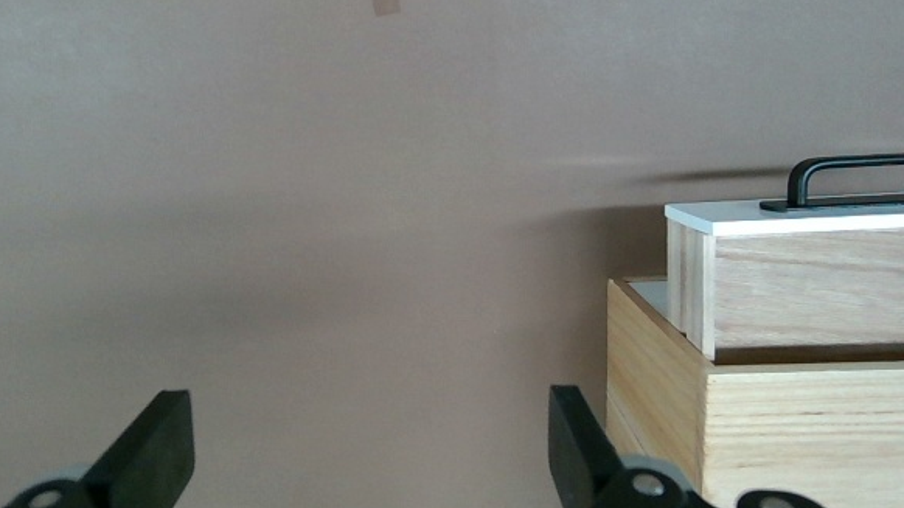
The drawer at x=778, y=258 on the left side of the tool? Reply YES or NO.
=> NO.
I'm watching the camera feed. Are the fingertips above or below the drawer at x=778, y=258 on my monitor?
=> Below.
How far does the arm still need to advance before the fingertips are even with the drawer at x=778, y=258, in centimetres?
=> 23.4 centimetres.
